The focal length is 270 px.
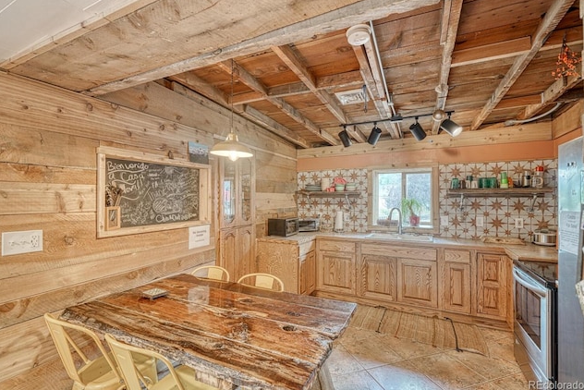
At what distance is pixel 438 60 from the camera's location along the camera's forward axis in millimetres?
1981

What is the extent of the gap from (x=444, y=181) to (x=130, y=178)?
3775 millimetres

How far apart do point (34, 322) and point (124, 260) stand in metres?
0.59

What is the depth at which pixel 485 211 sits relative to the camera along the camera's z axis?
355cm

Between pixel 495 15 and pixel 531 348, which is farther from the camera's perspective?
pixel 531 348

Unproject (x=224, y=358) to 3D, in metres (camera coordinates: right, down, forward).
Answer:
(-0.30, 0.71, 1.18)

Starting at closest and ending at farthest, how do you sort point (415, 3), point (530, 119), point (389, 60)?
point (415, 3) < point (389, 60) < point (530, 119)

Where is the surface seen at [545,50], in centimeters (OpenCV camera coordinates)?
(167, -95, 180)

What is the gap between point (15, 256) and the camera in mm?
1564

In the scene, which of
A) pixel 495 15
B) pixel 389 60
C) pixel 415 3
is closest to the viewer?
pixel 415 3

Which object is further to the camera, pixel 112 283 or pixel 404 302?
pixel 404 302

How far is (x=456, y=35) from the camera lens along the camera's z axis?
1.70 meters

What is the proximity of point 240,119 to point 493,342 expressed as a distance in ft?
12.1

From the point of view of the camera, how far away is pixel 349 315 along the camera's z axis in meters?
1.64

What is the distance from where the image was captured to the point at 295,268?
3.49 metres

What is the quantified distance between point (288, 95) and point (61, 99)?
1.67m

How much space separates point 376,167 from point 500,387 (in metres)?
2.84

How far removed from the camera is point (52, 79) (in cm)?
165

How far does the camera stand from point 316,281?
3.98 meters

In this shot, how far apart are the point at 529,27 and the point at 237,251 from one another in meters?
3.16

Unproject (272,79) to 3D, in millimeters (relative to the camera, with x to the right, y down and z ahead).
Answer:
(-174, -1004, 2375)

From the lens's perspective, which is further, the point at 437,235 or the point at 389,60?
the point at 437,235

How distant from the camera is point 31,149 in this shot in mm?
1632
